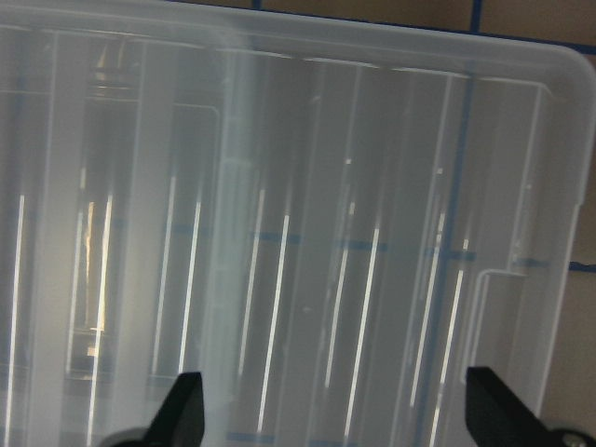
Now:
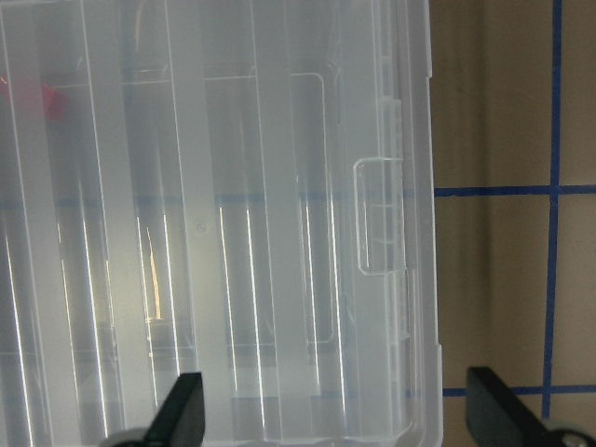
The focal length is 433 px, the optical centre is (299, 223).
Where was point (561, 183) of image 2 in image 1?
[455, 247]
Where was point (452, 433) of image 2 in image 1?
out of view
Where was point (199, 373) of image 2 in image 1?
on the gripper
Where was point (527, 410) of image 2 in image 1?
on the gripper
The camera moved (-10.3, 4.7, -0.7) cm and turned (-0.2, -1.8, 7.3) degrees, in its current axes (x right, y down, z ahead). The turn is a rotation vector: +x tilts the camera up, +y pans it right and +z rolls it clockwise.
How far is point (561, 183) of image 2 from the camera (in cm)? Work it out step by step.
Same point in image 1: (455, 247)
Lens distortion: small
Without the rotation = (455, 247) rotated by (0.2, 1.8, -7.3) degrees = (472, 225)
Shift in x = 472 − 561 = -89 px
Pixels from centre = 472 − 299 = 173 px
Depth = (focal length × move right − pixels from centre × move ahead) / shift = (433 × (-10.3) − 173 × (-0.7)) / (-89) = (-4459.9 − (-121.1)) / (-89) = -4338.8 / (-89) = 48.8 cm
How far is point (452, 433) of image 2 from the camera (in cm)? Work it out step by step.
Same point in image 1: out of view, so can't triangulate
Depth ≈ 52.0 cm
